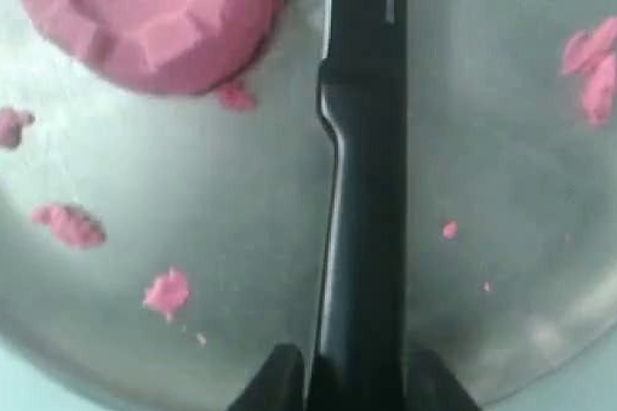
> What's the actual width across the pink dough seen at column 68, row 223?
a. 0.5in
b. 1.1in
a.
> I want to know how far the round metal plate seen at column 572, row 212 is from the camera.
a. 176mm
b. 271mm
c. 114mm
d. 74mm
a.
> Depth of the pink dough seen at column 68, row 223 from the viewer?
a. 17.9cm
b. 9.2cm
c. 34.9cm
a.
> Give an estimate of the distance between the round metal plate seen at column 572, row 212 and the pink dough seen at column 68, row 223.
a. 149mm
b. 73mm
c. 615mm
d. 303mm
a.
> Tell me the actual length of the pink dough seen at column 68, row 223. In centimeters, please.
2.0cm
